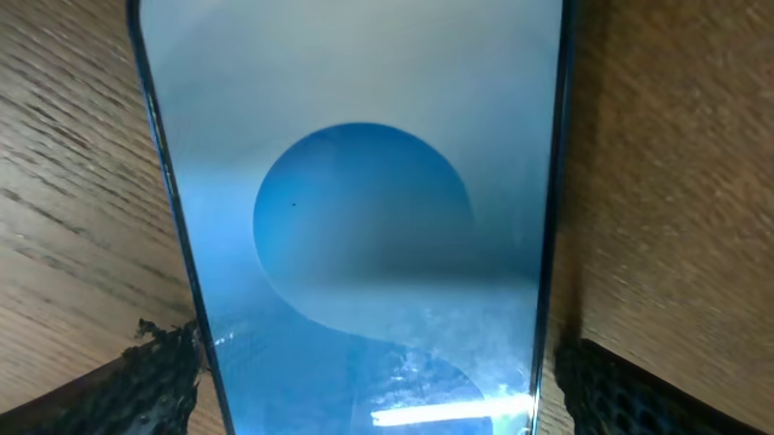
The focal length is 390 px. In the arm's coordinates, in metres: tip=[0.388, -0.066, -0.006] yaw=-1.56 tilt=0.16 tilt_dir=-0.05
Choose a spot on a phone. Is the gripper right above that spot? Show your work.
Phone: at (376, 393)
Spot straight below the gripper: (383, 356)
Gap right in the image ≈ -0.002 m
Gap up in the image ≈ -0.009 m
Image right, in the arm's axes = (cos(yaw), sin(yaw)) = (cos(-1.56), sin(-1.56)) = (0.011, -1.000)
Image up, in the arm's axes = (-sin(yaw), cos(yaw)) = (1.000, 0.011)
Move = gap right * image right + gap up * image up = -0.002 * (0.011, -1.000) + (-0.009) * (1.000, 0.011) = (-0.009, 0.002) m
Goal = tip + move = (0.388, -0.066) + (-0.009, 0.002) = (0.379, -0.064) m
Distance to move = sqrt((-0.009)^2 + 0.002^2) = 0.009 m
Lined up (within 0.02 m)? 0.009 < 0.02, so yes
